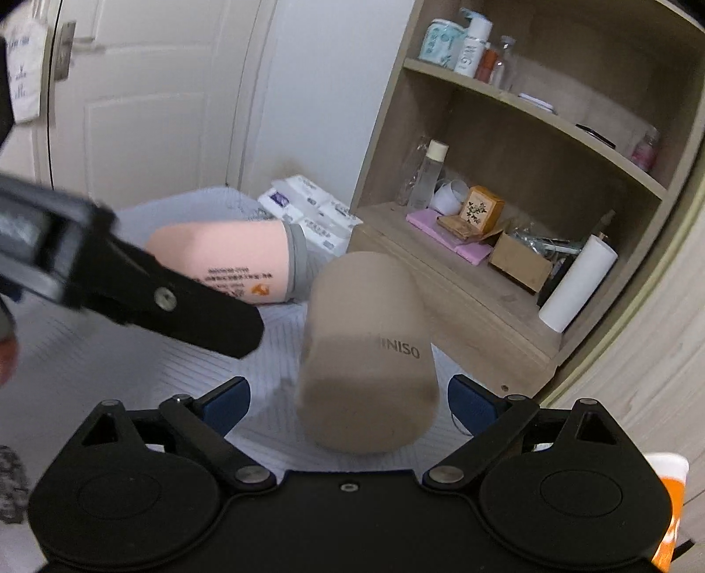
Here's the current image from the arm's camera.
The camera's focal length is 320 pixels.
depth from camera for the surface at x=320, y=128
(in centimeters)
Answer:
~103.2 centimeters
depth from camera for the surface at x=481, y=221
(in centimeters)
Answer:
~63.7 centimeters
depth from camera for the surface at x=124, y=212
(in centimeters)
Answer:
~29.3 centimeters
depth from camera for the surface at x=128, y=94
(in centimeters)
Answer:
~73.9 centimeters
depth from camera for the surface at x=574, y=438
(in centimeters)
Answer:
~6.0 centimeters
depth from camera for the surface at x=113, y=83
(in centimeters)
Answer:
~66.6 centimeters
